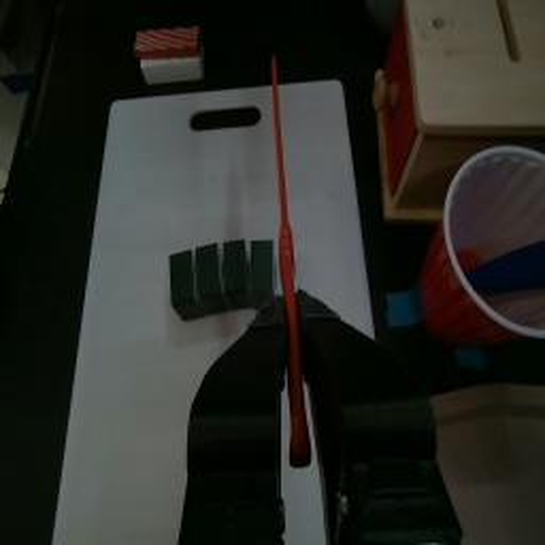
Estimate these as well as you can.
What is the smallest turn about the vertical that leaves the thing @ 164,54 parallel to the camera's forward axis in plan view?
87°.
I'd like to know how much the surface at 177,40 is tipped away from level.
3°.
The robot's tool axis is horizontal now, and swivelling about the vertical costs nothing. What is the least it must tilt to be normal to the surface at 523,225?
11°.
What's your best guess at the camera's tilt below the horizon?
66°.
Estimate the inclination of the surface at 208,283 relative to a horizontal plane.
2°.
